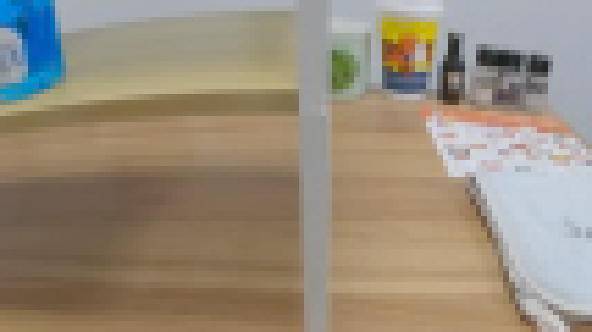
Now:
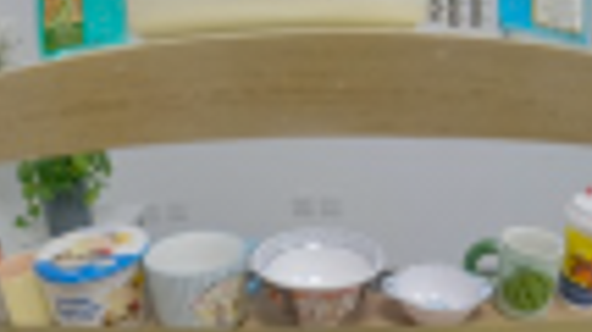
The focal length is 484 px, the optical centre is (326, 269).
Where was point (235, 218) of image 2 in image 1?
hidden
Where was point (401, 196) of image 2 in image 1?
hidden
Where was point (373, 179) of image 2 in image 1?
hidden
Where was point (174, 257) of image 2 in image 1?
hidden
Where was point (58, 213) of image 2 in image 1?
hidden
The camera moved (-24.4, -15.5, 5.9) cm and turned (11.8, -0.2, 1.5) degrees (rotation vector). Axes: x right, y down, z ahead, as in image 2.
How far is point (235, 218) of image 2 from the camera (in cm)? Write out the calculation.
In image 1: hidden, so can't triangulate
Depth by eye ≈ 202.0 cm
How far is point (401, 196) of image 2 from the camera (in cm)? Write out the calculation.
In image 1: hidden, so can't triangulate
Depth by eye ≈ 198.5 cm
